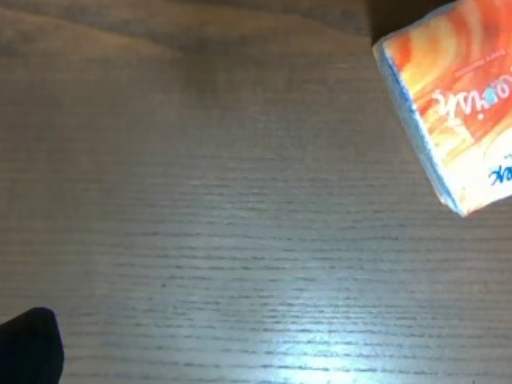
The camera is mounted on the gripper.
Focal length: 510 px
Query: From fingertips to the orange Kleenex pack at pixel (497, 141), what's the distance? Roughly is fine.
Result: 12 centimetres.
